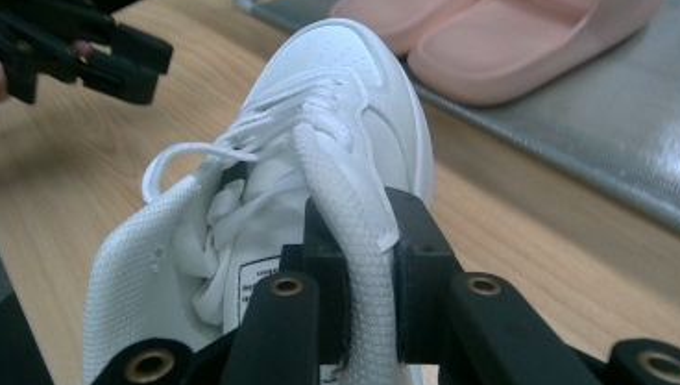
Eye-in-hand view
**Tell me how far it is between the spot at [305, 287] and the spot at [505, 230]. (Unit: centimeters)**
About 20.0 centimeters.

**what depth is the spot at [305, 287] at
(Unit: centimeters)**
The spot at [305, 287] sits about 7.0 centimeters away.

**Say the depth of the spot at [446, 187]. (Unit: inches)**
About 10.4 inches from the camera.

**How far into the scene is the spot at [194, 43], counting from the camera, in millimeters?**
The depth is 399 millimeters.

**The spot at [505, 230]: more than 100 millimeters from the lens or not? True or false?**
true

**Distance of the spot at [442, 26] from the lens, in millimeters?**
About 318 millimeters from the camera.

